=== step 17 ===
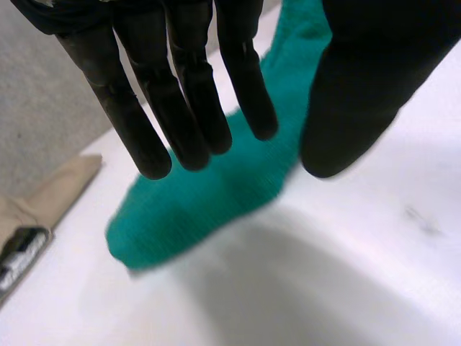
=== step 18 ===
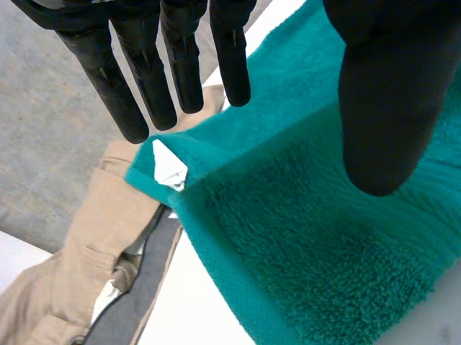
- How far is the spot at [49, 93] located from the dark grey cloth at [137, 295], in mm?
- roughly 458 millimetres
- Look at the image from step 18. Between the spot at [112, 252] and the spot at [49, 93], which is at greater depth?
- Probably the spot at [49, 93].
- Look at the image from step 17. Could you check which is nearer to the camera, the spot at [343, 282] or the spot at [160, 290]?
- The closer one is the spot at [343, 282].
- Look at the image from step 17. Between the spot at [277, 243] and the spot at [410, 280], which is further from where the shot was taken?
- The spot at [277, 243], it's more distant.
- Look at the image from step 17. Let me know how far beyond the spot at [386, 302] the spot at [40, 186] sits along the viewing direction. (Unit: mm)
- I'd say 291 millimetres.
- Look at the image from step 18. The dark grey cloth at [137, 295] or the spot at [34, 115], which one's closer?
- The dark grey cloth at [137, 295], I think.
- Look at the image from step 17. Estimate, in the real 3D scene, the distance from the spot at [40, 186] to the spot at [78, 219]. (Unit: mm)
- They're about 127 millimetres apart.
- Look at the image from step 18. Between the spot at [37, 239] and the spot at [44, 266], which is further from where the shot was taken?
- My answer is the spot at [37, 239].
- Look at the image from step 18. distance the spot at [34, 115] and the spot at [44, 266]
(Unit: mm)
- My estimate is 306 millimetres.
